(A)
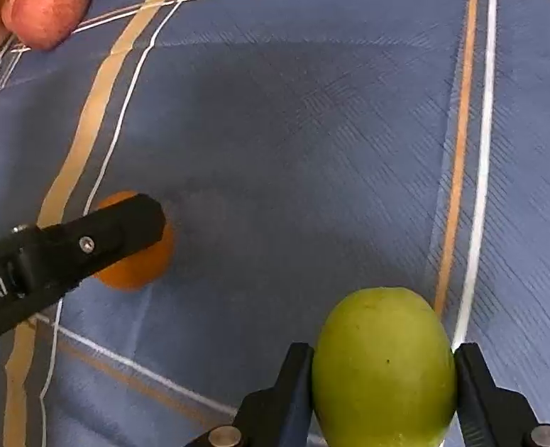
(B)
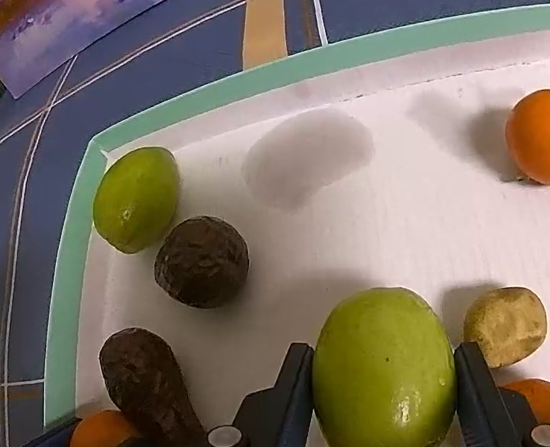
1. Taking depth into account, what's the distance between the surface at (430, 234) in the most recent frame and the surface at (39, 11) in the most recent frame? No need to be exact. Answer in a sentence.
The direct distance between the surface at (430, 234) in the most recent frame and the surface at (39, 11) in the most recent frame works out to 16 inches.
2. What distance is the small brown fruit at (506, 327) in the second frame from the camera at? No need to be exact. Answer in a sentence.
The distance from the camera to the small brown fruit at (506, 327) in the second frame is 4 inches.
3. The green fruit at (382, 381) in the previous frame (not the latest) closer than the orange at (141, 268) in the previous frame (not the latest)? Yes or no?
yes
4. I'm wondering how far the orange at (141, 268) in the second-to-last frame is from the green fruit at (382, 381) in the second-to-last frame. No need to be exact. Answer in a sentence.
A string stretched from the green fruit at (382, 381) in the second-to-last frame to the orange at (141, 268) in the second-to-last frame would measure 4 inches.
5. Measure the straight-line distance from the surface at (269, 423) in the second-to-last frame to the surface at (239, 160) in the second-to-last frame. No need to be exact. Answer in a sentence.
distance from the surface at (269, 423) in the second-to-last frame to the surface at (239, 160) in the second-to-last frame is roughly 5 inches
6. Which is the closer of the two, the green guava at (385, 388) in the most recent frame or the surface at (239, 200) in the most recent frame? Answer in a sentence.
Between the green guava at (385, 388) in the most recent frame and the surface at (239, 200) in the most recent frame, the one closer to the camera is the green guava at (385, 388) in the most recent frame.
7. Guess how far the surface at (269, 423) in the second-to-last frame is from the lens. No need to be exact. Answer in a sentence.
From where the picture was taken, the surface at (269, 423) in the second-to-last frame is about 3 inches away.
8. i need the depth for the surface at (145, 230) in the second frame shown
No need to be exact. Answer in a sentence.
Relative to the camera, the surface at (145, 230) in the second frame shown sits at a depth of 7 inches.
